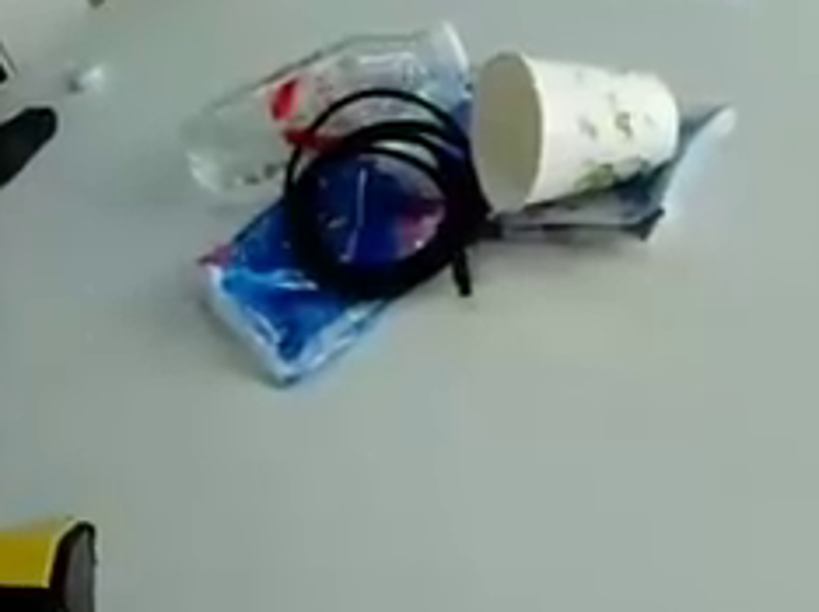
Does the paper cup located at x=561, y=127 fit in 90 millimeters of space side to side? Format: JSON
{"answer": true}

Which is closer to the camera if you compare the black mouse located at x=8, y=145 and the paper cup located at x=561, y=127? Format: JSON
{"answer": "paper cup"}

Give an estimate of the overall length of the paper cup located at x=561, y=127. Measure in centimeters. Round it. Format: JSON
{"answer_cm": 10}

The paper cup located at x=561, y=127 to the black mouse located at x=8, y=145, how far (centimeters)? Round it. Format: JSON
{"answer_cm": 51}

